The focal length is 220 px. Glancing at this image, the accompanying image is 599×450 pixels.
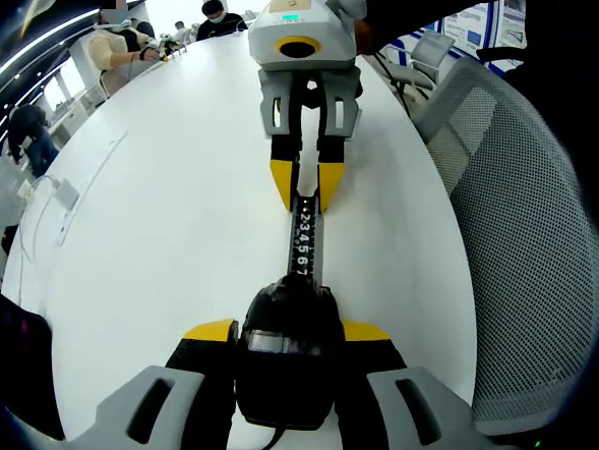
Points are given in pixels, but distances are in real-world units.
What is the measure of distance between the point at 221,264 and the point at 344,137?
0.153m

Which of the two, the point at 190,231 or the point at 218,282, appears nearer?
the point at 218,282

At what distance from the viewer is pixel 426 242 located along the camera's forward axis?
186mm

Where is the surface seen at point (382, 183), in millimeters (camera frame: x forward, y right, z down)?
(224, 93, -46)

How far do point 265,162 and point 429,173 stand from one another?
0.676 ft

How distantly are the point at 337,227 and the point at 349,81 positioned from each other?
0.430 feet

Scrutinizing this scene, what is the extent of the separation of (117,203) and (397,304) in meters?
0.371

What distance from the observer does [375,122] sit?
0.286 m

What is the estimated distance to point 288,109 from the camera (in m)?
0.165

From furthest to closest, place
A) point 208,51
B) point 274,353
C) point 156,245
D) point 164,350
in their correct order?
1. point 208,51
2. point 156,245
3. point 164,350
4. point 274,353

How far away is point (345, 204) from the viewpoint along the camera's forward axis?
212 millimetres

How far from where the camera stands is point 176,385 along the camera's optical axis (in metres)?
0.048

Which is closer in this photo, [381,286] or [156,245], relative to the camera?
[381,286]

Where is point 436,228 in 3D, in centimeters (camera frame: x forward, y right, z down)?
(19.2, 14.4, 0.4)

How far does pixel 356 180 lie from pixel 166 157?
27.5 centimetres

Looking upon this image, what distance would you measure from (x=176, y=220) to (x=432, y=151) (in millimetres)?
365

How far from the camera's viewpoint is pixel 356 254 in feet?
0.605

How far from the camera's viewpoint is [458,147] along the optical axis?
224 millimetres

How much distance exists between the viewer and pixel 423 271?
17.2 centimetres

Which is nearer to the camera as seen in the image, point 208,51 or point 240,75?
point 240,75

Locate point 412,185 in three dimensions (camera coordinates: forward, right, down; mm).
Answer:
(222, 131, -45)

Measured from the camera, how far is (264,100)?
0.164 metres

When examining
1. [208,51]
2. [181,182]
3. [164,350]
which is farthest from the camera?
[208,51]
